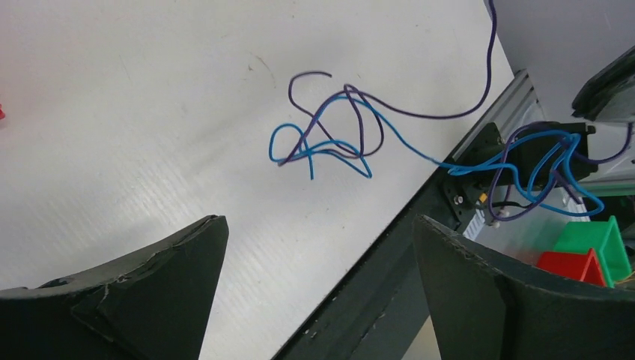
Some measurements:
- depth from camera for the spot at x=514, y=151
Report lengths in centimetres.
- ~43.7 centimetres
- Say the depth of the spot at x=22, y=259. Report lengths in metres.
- ~0.215 metres
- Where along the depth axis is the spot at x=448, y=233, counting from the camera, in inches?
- ~4.5 inches
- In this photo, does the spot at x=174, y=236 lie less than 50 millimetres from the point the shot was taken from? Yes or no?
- No
